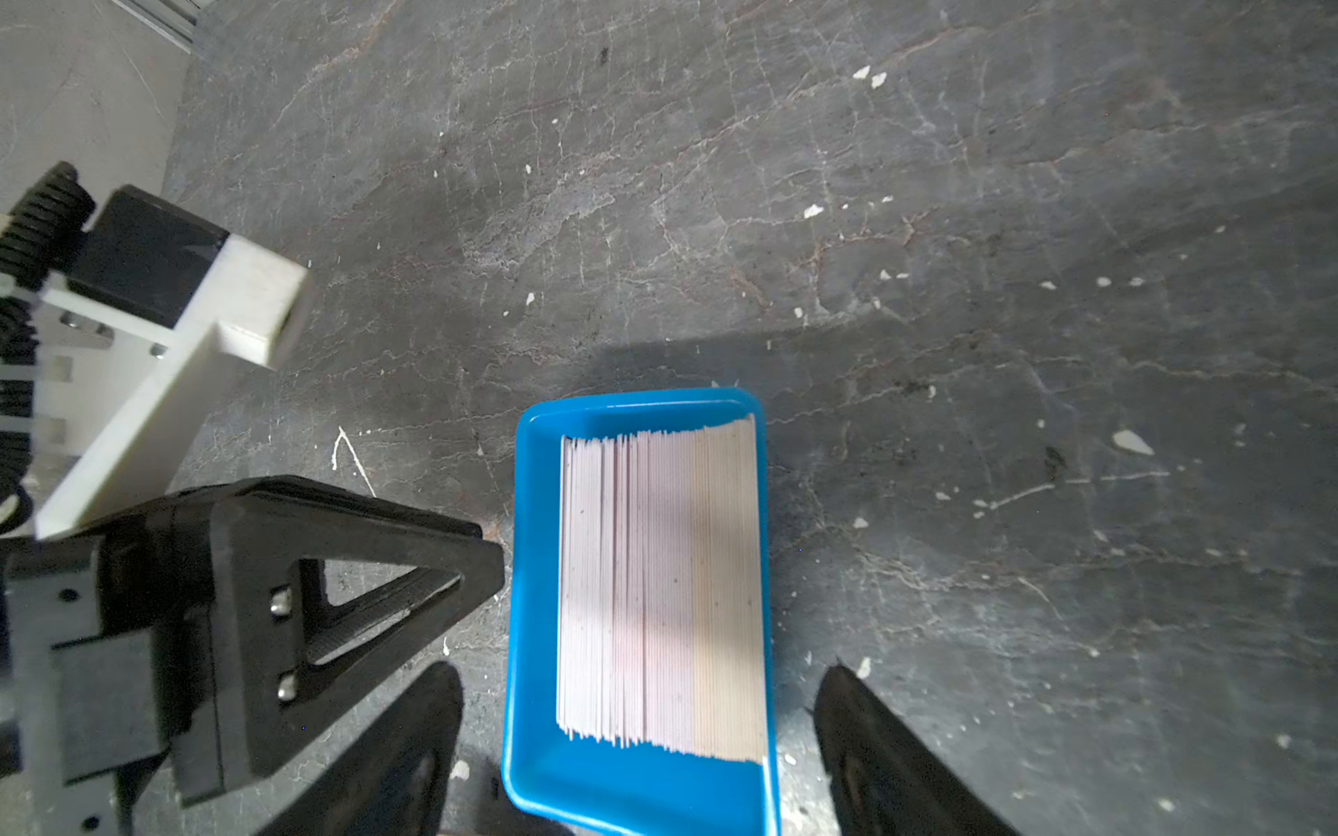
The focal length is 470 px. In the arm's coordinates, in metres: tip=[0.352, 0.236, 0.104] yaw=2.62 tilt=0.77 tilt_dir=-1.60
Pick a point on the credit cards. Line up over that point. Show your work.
Credit cards: pixel (658, 593)
Spot straight below the gripper: (709, 639)
Gap right in the image ≈ -0.015 m
Gap up in the image ≈ 0.011 m
Image right, in the arm's axes = (cos(yaw), sin(yaw)) = (cos(2.62), sin(2.62)) = (-0.867, 0.498)
Image up, in the arm's axes = (-sin(yaw), cos(yaw)) = (-0.498, -0.867)
Move = gap right · image right + gap up · image up = -0.015 · (-0.867, 0.498) + 0.011 · (-0.498, -0.867) = (0.008, -0.017) m
Goal = tip + move = (0.352, 0.236) + (0.008, -0.017) = (0.360, 0.219) m
Length of the move = √(0.008² + (-0.017)²) = 0.019 m
Lined up already (within 0.02 m)? 0.019 < 0.02, so yes
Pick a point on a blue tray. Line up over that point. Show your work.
Blue tray: pixel (532, 579)
Spot straight below the gripper: (709, 639)
Gap right in the image ≈ -0.070 m
Gap up in the image ≈ 0.011 m
Image right, in the arm's axes = (cos(yaw), sin(yaw)) = (cos(2.62), sin(2.62)) = (-0.867, 0.498)
Image up, in the arm's axes = (-sin(yaw), cos(yaw)) = (-0.498, -0.867)
Move = gap right · image right + gap up · image up = -0.070 · (-0.867, 0.498) + 0.011 · (-0.498, -0.867) = (0.055, -0.044) m
Goal = tip + move = (0.352, 0.236) + (0.055, -0.044) = (0.407, 0.192) m
Length of the move = √(0.055² + (-0.044)²) = 0.070 m
Lined up already (within 0.02 m)? 0.070 ≥ 0.02, so no
